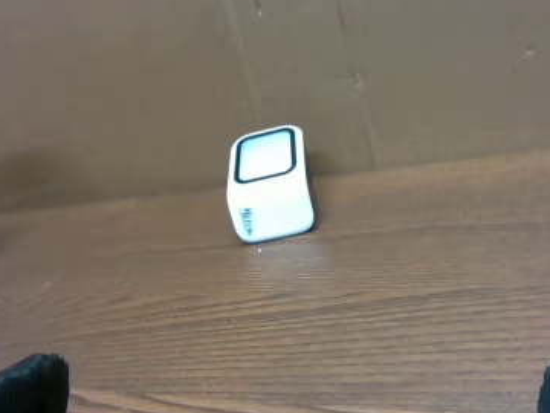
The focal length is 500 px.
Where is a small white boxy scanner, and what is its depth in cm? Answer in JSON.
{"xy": [271, 204], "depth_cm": 53.2}
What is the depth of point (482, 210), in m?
0.50
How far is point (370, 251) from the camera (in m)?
0.48
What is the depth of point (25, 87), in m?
0.78
